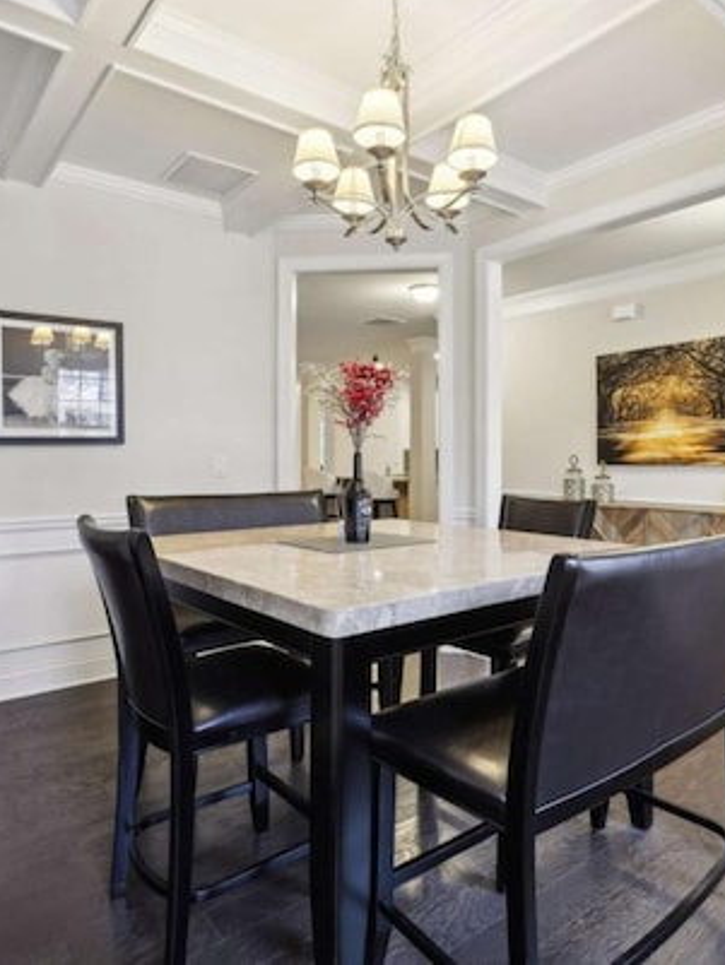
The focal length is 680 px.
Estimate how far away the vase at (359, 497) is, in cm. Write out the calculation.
Opposite edges: (359, 450), (356, 543)
Actual span ≈ 28.2 cm
Span in the image = √((359 − 356)² + (543 − 450)²) = 93 px
Distance from the camera = focal length × actual span ÷ span in the image = 680 × 28.2 ÷ 93 = 206.2 cm
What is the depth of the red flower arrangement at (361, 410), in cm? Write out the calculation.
Opposite edges: (398, 372), (353, 450)
Actual span ≈ 27.3 cm
Span in the image = √((398 − 353)² + (450 − 372)²) = 90 px
Distance from the camera = focal length × actual span ÷ span in the image = 680 × 27.3 ÷ 90 = 206.3 cm
